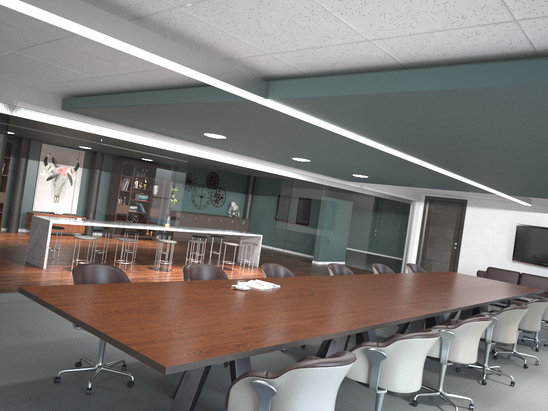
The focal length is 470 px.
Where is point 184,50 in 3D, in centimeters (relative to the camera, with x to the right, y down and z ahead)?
(-48, -83, 253)

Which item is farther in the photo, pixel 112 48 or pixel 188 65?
pixel 112 48

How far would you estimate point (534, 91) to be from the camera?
2125mm

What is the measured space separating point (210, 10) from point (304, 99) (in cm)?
92

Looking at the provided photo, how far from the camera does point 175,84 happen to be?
12.2 ft

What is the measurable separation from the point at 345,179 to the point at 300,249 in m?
1.54

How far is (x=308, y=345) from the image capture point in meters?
4.82

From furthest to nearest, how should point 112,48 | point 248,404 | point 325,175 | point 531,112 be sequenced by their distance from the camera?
point 325,175, point 112,48, point 531,112, point 248,404

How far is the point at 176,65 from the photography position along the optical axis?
8.23 feet

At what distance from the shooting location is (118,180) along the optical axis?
5642mm

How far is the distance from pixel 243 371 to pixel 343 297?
4.11 feet

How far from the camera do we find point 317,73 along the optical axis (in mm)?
2873

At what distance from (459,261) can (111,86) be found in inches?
371

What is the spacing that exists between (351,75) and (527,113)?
0.94 m

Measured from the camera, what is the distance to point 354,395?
12.0 ft

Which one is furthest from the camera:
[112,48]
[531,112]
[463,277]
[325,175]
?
[325,175]

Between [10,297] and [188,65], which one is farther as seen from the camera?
[10,297]

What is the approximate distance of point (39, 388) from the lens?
3.02 metres

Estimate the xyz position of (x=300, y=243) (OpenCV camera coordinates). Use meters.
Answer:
(0.47, 0.67, 8.48)

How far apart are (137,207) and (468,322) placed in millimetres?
4025

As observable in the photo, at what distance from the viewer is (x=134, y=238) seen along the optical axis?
589 cm

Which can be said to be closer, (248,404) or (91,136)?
(248,404)

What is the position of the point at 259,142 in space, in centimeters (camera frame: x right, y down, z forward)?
(-16, -70, 524)
